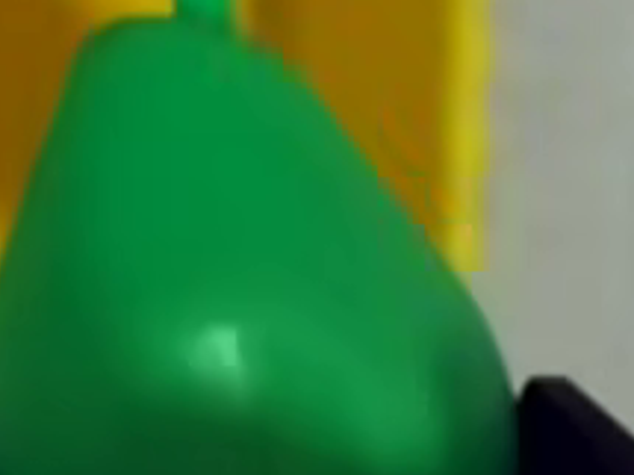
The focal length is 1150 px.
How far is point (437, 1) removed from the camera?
22.3cm

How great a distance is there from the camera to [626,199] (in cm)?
34.6

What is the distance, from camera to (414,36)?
0.773 ft

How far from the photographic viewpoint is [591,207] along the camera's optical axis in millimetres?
345

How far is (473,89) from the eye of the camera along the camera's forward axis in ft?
0.71

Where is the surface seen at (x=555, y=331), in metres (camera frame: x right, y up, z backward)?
(0.074, -0.029, -0.348)

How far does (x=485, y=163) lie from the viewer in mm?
340

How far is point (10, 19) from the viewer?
0.32 meters

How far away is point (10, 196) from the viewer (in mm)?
324

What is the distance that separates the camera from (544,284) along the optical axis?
13.62 inches
